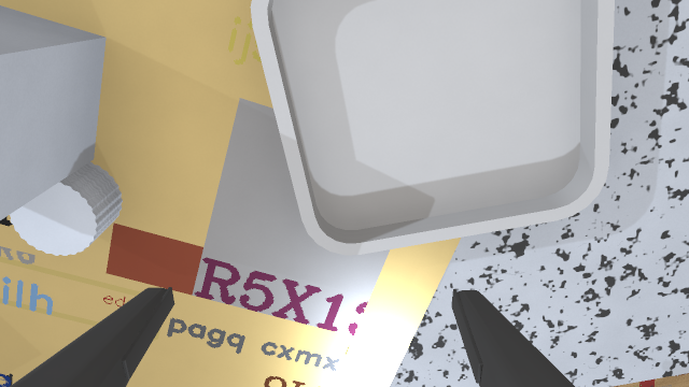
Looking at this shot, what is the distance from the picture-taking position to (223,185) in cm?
21.6

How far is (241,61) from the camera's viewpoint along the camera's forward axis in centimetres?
19.5

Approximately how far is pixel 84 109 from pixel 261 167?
75mm

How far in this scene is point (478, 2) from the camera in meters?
0.184

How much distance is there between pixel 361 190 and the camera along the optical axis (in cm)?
21.5

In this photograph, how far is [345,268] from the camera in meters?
0.235

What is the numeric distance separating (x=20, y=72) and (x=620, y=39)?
222mm

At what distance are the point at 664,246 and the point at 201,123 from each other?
0.766 feet

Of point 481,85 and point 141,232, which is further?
point 141,232

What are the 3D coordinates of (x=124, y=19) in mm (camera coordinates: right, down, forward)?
(-89, -71, 188)

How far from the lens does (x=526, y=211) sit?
20.8 cm

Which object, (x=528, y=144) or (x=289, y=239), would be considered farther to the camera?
(x=289, y=239)

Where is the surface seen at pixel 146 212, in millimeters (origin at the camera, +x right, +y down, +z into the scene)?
(-95, 9, 221)

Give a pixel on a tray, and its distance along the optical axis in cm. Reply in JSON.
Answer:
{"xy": [437, 113], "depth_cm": 20.1}

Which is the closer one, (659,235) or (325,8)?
(325,8)

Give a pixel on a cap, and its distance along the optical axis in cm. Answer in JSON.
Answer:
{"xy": [70, 212], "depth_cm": 19.3}

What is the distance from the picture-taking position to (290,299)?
0.242 metres

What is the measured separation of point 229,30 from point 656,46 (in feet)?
0.586

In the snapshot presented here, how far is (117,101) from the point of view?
0.658 ft
